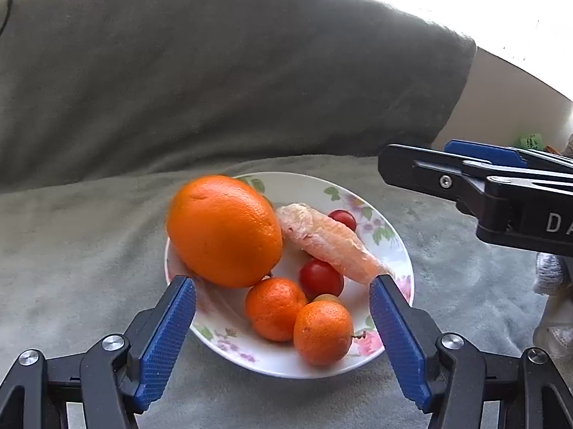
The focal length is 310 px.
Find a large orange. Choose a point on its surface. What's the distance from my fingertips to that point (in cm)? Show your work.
Where the fingertips would meet: at (282, 280), depth ≈ 13.1 cm
Large orange: at (222, 226), depth ≈ 17.1 cm
Forward = object depth - fingertip depth = 17.1 - 13.1 = 4.0 cm
Right of the fingertips ≈ -3.3 cm
Down from the fingertips ≈ -2.0 cm
Total distance = √(forward² + right² + down²) = √(4.0² + (-3.3)² + (-2.0)²) = 5.6 cm
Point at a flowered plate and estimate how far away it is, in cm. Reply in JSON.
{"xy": [219, 322], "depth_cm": 17.7}
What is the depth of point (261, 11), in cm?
25.5
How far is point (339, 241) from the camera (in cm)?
20.2
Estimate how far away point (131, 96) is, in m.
0.264
